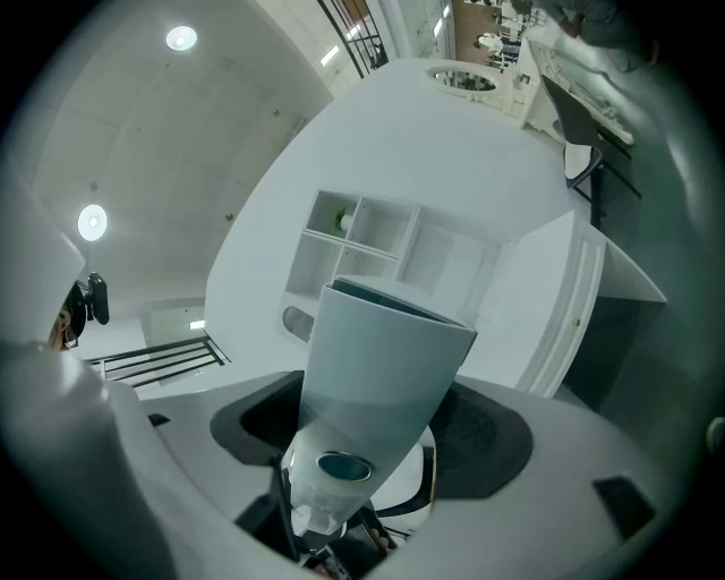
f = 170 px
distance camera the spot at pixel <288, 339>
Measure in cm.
103.2

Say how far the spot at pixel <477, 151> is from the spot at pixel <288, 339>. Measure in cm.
164.2

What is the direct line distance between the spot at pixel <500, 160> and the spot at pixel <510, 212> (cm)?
33.5

